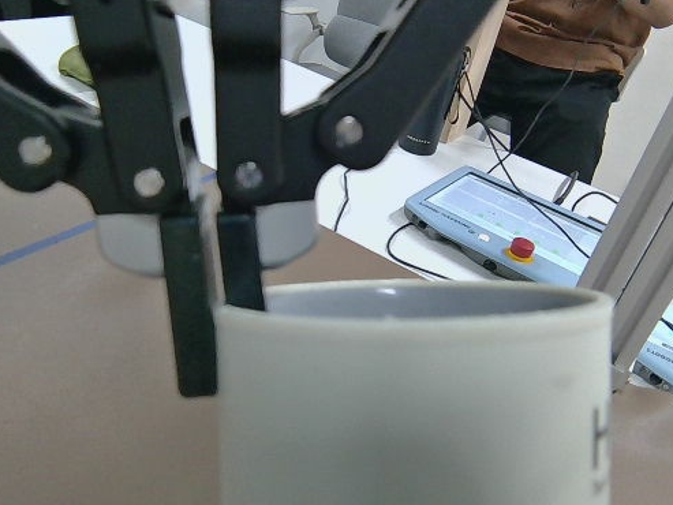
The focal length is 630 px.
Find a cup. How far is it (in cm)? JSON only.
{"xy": [412, 423], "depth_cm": 9.1}
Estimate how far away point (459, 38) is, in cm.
10.9
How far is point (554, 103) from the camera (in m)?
1.42
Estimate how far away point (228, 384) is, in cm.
10.8
